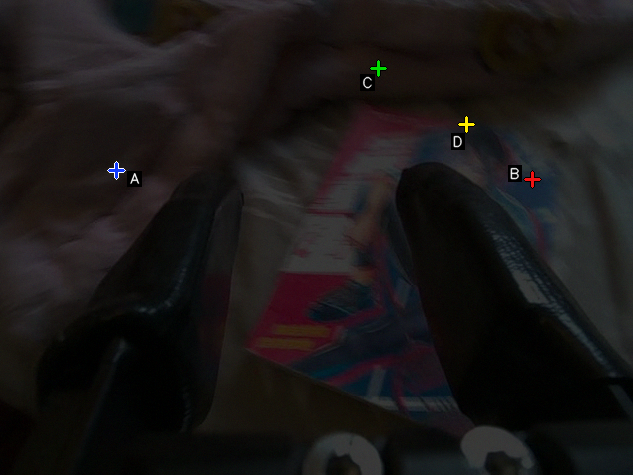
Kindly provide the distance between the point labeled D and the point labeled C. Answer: 7.7 centimetres
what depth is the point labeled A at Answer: 25.0 centimetres
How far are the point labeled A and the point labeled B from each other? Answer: 26.8 centimetres
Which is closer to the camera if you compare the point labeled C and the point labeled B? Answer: The point labeled B
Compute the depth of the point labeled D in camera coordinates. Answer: 28.9 centimetres
